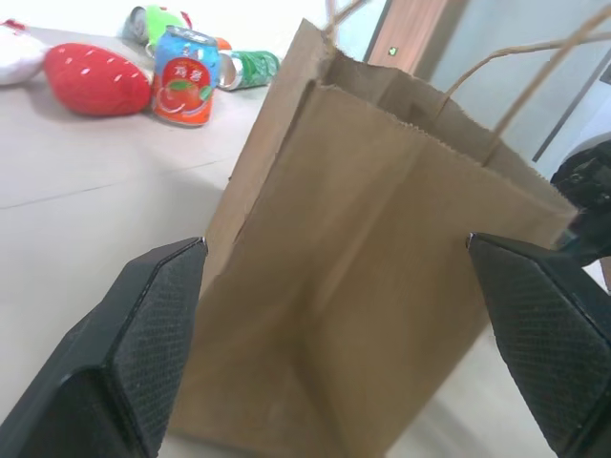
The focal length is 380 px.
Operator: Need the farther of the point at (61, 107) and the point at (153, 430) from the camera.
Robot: The point at (61, 107) is farther.
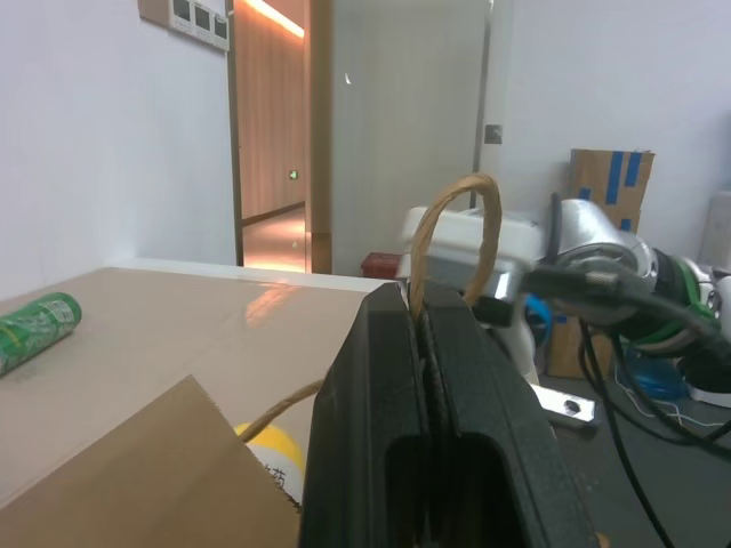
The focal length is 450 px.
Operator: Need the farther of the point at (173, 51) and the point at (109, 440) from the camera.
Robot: The point at (173, 51) is farther.
